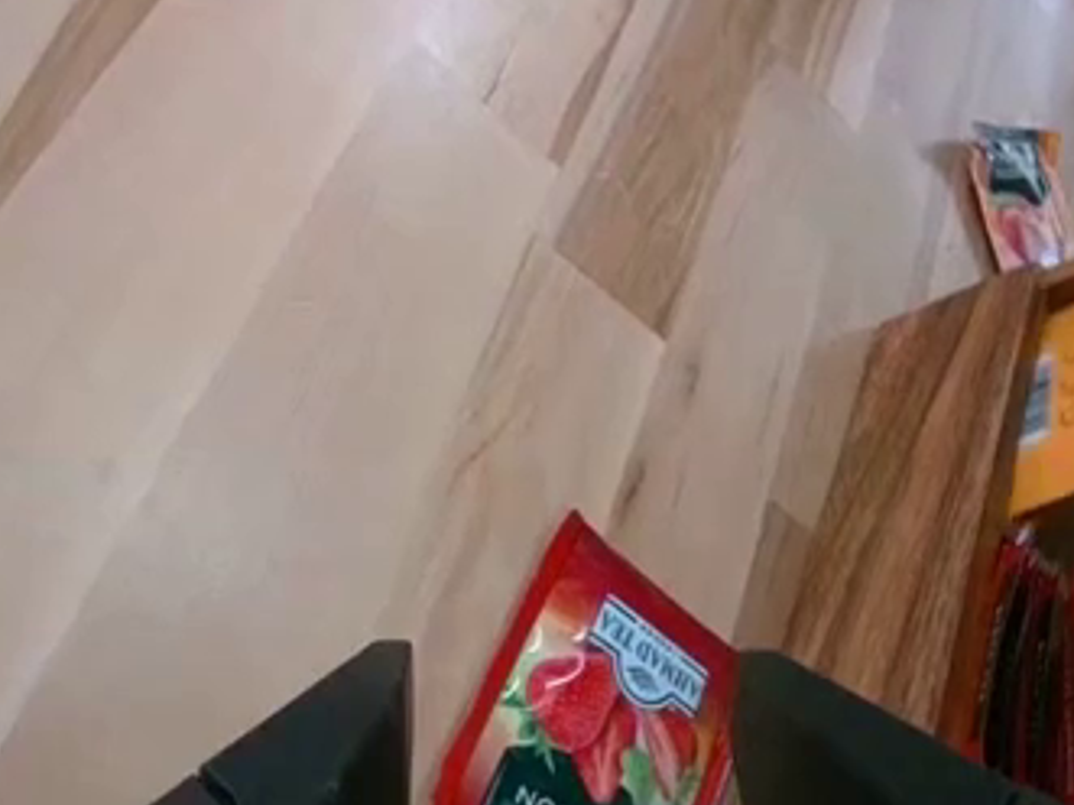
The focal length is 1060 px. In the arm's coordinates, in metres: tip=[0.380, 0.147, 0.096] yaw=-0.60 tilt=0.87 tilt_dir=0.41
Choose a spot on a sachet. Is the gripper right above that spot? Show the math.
Sachet: pixel (585, 735)
Where the gripper would land: (282, 786)
Error right in the picture ≈ 0.062 m
Error up in the picture ≈ 0.014 m
Picture right, in the arm's axes = (cos(yaw), sin(yaw)) = (cos(-0.60), sin(-0.60)) = (0.825, -0.565)
Picture up, in the arm's axes = (-sin(yaw), cos(yaw)) = (0.565, 0.825)
Move = error right · picture right + error up · picture up = 0.062 · (0.825, -0.565) + 0.014 · (0.565, 0.825) = (0.059, -0.023) m
New position = tip + move = (0.380, 0.147) + (0.059, -0.023) = (0.439, 0.124) m
Length of the move = √(0.059² + (-0.023)²) = 0.063 m
Lined up (within 0.02 m)? 0.063 ≥ 0.02, so no
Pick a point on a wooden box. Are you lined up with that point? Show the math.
Wooden box: pixel (880, 576)
Where the gripper would land: (282, 786)
Error right in the picture ≈ 0.129 m
Error up in the picture ≈ 0.052 m
Picture right, in the arm's axes = (cos(yaw), sin(yaw)) = (cos(-0.60), sin(-0.60)) = (0.825, -0.565)
Picture up, in the arm's axes = (-sin(yaw), cos(yaw)) = (0.565, 0.825)
Move = error right · picture right + error up · picture up = 0.129 · (0.825, -0.565) + 0.052 · (0.565, 0.825) = (0.136, -0.030) m
New position = tip + move = (0.380, 0.147) + (0.136, -0.030) = (0.516, 0.117) m
Length of the move = √(0.136² + (-0.030)²) = 0.139 m
Lined up (within 0.02 m)? 0.139 ≥ 0.02, so no
